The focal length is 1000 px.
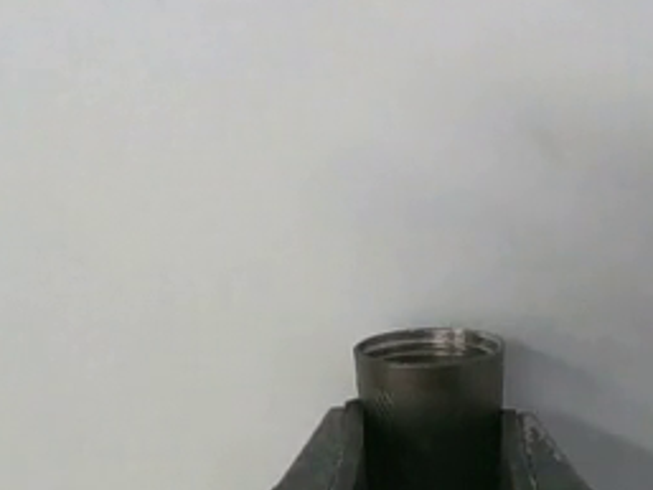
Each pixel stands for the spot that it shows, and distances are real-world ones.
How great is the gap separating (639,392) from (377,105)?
2.41 inches

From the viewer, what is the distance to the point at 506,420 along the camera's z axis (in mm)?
134

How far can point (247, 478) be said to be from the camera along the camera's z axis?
16.0 cm

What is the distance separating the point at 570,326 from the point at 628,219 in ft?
0.063

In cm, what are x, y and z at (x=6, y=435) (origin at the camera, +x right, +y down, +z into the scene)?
(-5.1, 3.1, 16.6)

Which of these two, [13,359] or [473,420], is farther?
[13,359]

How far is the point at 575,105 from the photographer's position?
0.155m

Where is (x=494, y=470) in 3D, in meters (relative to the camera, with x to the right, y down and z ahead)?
(0.024, 0.033, 0.140)

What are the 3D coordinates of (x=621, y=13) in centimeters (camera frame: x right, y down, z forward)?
(4.6, -3.6, 15.4)

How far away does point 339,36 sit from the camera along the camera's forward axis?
16.1cm

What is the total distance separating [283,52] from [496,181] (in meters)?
0.040

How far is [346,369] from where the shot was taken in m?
0.158

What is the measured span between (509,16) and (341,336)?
5.7 centimetres

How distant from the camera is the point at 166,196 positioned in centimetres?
16.4

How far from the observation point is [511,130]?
0.512 feet

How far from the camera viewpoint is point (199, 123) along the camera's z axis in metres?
0.164

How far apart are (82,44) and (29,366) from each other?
53mm

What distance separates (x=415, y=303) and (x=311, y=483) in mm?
53

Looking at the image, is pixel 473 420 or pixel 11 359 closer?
pixel 473 420

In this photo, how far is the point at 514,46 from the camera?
6.16 inches
